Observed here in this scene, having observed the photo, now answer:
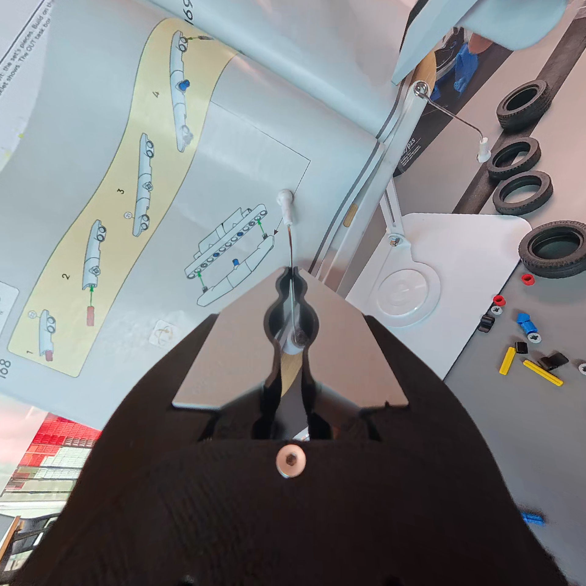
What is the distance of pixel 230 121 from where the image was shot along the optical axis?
148 millimetres

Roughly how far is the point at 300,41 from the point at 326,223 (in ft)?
0.351

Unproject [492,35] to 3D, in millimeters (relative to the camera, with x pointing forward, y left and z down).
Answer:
(134, -108, -140)

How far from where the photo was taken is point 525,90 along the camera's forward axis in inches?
10.80

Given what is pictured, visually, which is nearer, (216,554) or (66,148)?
(216,554)

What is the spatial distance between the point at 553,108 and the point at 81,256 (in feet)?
1.491

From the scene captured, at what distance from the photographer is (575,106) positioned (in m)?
0.247

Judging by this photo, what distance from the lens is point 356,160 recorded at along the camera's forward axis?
157 mm

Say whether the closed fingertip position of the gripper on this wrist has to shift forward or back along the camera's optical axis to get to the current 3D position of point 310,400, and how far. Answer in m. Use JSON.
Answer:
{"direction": "back", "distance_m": 0.077}

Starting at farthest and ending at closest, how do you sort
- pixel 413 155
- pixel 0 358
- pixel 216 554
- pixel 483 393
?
1. pixel 413 155
2. pixel 483 393
3. pixel 0 358
4. pixel 216 554

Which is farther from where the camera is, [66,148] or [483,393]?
[483,393]

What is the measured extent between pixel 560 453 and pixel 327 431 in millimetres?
184

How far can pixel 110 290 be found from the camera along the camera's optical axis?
14.5 centimetres

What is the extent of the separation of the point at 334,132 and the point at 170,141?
0.101m

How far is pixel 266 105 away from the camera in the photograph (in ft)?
0.483

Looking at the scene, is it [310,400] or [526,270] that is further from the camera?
[526,270]

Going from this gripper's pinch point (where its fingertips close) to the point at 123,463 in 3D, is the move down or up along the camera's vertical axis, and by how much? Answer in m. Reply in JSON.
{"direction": "down", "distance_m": 0.051}

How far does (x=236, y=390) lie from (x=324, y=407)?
0.026 meters

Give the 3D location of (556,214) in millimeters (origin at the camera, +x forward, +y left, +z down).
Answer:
(221, -237, -71)

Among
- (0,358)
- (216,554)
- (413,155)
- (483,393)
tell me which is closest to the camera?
(216,554)

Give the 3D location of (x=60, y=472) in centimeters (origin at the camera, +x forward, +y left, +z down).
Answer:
(369.1, 348.9, 269.2)

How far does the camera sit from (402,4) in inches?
7.14

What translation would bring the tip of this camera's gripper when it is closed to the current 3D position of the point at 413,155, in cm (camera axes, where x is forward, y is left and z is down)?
(23.1, -18.8, -20.0)

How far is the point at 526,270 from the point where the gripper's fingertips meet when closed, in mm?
220

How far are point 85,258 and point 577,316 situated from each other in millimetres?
339

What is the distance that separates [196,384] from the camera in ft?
0.228

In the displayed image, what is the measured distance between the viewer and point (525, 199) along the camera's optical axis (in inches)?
9.68
